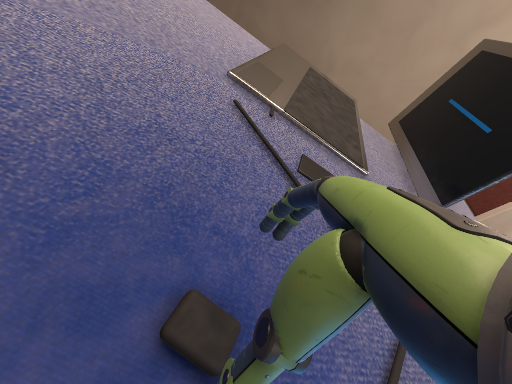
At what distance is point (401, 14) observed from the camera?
1947 millimetres

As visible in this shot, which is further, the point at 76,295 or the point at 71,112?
the point at 71,112

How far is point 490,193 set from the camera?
6.320 ft

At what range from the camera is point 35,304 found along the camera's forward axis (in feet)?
0.571

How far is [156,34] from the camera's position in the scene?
1.782 feet

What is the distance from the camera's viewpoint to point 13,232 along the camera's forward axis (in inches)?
7.59

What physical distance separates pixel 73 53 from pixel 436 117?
1.196m

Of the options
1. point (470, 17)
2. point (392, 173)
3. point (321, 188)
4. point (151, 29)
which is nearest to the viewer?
point (321, 188)

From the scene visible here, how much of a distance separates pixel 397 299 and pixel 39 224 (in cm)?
29.0

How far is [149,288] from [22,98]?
29.5 centimetres

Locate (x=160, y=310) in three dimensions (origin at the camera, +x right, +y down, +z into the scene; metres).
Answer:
(-0.096, 0.119, 0.212)

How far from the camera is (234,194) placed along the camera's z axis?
1.154 ft

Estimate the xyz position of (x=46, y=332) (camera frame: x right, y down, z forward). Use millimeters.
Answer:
(-167, 112, 168)

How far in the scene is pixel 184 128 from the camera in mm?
387

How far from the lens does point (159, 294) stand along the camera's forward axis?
8.64 inches

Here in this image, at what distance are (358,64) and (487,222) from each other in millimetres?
1878

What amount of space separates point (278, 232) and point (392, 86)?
9.216ft

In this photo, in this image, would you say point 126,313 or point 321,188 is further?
point 126,313

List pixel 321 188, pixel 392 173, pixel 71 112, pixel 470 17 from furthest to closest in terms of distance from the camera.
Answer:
pixel 470 17 > pixel 392 173 > pixel 71 112 > pixel 321 188

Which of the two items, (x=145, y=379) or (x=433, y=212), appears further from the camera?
(x=145, y=379)

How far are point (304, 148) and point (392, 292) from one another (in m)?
0.547

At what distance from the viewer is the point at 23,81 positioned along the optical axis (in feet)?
0.936

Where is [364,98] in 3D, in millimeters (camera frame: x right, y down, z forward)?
(1259, -1085, 2448)
